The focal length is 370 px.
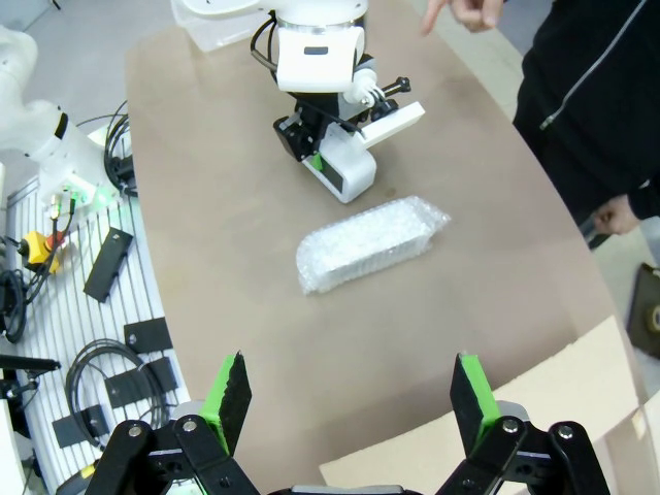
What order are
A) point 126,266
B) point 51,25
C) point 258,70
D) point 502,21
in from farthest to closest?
point 51,25 → point 502,21 → point 126,266 → point 258,70

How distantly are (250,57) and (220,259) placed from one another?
0.389 metres

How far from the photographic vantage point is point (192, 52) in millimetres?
639

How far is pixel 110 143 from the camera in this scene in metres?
0.725

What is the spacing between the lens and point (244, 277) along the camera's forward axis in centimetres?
49.1

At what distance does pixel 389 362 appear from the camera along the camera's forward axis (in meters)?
0.443

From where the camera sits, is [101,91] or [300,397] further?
[101,91]

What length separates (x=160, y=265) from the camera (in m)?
0.507

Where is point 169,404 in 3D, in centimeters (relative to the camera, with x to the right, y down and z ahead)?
(-28.3, 26.2, 58.2)

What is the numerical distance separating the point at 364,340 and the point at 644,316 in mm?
1649

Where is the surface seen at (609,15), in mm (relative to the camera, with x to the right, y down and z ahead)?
(390, -335, 333)

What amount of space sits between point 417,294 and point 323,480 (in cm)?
26.4

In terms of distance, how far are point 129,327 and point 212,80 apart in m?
0.478

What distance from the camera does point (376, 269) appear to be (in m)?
0.472

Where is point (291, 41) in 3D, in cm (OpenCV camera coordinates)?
(-3.4, -18.6, 28.8)

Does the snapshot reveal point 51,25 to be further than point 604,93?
Yes

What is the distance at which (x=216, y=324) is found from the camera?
476 millimetres

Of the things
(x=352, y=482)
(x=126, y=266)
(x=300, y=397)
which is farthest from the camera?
(x=126, y=266)

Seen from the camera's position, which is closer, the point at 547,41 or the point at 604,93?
the point at 604,93

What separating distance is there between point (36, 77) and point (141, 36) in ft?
3.378

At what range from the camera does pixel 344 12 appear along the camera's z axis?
0.269 m

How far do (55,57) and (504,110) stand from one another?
3.154m

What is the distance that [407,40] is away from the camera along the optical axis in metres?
0.597
